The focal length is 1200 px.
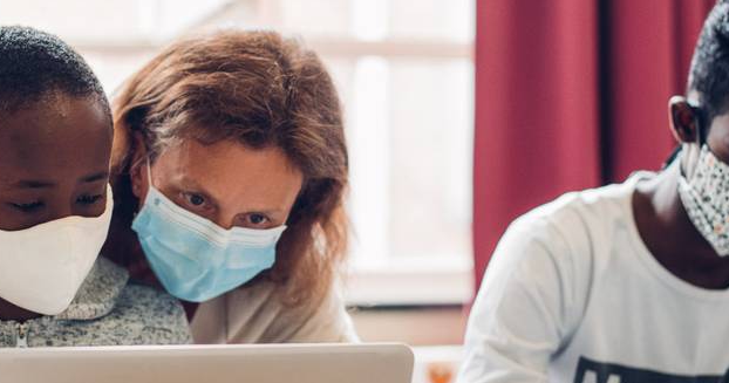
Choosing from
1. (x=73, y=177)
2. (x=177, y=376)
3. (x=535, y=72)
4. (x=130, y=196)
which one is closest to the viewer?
(x=177, y=376)

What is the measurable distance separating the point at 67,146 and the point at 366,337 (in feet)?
5.39

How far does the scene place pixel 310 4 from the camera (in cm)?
366

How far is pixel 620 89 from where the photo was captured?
281cm

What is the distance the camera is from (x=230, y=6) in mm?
2733

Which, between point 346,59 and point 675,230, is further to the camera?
point 346,59

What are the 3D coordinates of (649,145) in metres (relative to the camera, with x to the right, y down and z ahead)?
(0.65, -0.10, 2.79)

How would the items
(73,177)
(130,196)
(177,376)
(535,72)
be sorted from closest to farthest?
1. (177,376)
2. (73,177)
3. (130,196)
4. (535,72)

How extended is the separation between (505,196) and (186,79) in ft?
4.59

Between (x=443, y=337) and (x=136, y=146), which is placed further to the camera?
(x=443, y=337)

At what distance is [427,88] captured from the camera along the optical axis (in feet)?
12.8

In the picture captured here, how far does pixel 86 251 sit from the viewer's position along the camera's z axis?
49.1 inches

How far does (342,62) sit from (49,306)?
179 cm

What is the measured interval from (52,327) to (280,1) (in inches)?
80.9

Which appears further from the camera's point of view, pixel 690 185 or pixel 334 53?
pixel 334 53

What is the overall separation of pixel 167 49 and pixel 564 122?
1.40 meters

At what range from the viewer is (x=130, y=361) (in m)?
0.86

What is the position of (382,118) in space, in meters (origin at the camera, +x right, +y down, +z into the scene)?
(0.05, -0.22, 3.68)

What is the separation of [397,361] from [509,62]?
1899 mm

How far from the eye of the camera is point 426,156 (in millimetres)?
3985

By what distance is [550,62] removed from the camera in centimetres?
278

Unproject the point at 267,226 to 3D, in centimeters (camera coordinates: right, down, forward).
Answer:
(-12, 4, 147)

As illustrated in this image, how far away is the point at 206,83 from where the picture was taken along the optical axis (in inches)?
56.9
